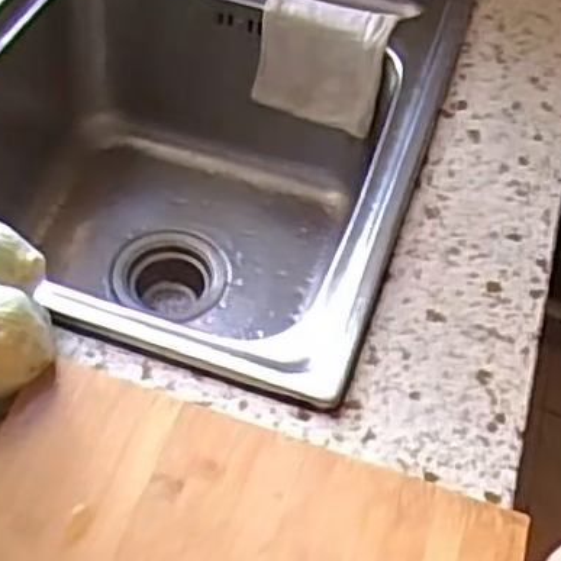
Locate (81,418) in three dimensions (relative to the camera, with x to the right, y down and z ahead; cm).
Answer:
(-11.3, 7.8, 53.0)

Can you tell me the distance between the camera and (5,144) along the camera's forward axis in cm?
94.0

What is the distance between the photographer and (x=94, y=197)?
0.979 meters

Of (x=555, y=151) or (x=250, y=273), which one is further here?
(x=250, y=273)

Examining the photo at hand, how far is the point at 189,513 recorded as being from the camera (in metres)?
0.503

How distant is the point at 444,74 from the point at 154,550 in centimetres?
48.1

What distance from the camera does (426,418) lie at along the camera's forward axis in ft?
1.908

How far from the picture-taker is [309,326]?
23.96 inches

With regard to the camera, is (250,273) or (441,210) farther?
(250,273)

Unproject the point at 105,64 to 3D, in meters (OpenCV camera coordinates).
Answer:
(-0.176, -0.216, 0.910)

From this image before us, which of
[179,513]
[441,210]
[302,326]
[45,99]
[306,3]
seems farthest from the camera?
[45,99]

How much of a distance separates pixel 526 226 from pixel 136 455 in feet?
1.106

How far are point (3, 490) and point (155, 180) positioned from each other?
0.528 m

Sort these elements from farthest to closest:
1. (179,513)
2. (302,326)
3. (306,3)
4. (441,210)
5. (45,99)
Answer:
(45,99), (306,3), (441,210), (302,326), (179,513)

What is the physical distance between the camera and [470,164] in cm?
72.3

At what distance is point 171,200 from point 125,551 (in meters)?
0.511

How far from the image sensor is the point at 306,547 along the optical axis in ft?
1.633

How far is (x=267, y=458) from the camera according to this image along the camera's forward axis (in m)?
0.529

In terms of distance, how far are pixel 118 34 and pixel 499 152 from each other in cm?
39.0

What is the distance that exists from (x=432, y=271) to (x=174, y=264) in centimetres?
35.2

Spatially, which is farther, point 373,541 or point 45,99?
point 45,99

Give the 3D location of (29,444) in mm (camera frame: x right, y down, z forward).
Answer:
(-139, 90, 516)

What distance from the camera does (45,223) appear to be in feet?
3.140
